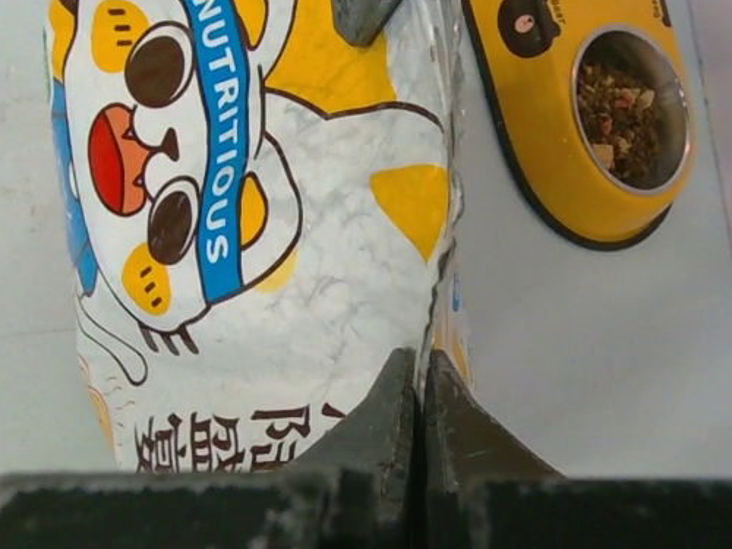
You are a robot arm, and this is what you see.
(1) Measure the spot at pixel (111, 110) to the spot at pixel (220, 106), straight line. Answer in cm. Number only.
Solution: 4.4
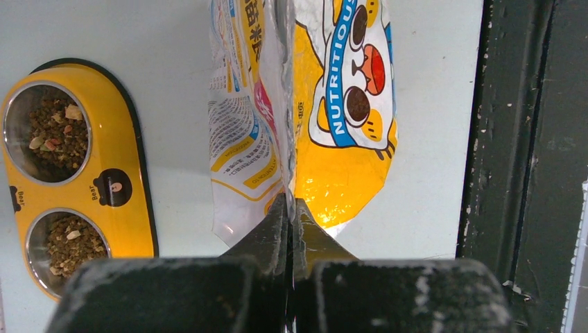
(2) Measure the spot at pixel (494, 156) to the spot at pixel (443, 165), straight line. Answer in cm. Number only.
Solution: 5.7
